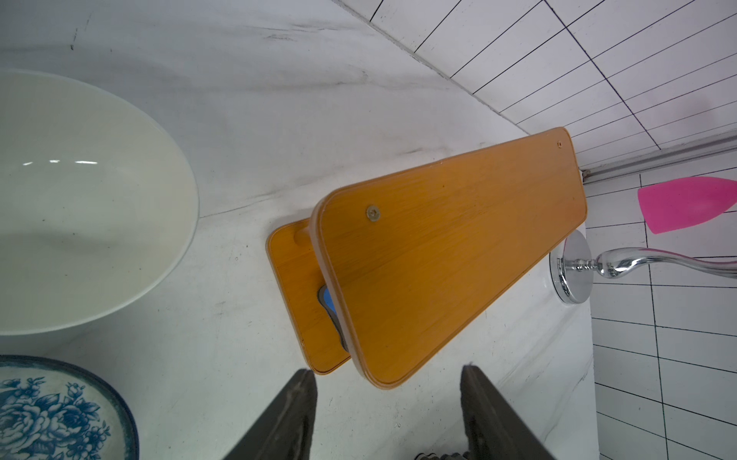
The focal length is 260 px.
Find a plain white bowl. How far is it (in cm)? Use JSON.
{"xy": [101, 205], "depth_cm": 17.5}
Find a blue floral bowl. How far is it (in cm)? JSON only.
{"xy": [83, 424], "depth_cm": 15.4}
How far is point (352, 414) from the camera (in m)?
0.26
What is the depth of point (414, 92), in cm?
35.8
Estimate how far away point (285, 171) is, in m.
0.25
